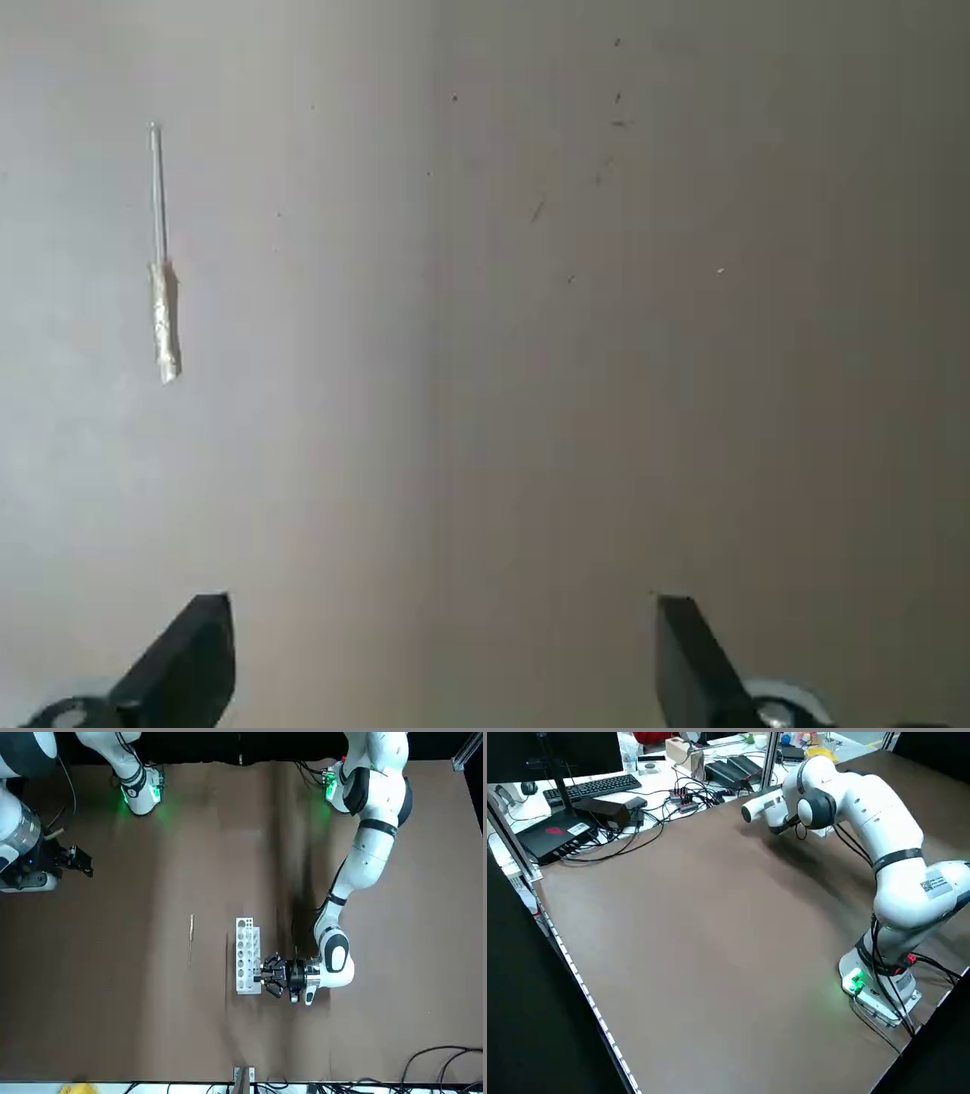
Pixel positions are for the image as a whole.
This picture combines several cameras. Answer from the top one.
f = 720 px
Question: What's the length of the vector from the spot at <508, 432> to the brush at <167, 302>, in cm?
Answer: Around 28.4 cm

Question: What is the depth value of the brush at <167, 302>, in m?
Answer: Around 0.555 m

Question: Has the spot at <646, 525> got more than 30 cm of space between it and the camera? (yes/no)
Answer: Yes

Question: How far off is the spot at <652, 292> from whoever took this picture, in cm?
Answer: Around 54.5 cm

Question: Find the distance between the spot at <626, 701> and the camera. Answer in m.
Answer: Around 0.625 m

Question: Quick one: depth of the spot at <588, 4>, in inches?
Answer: Around 19.7 in

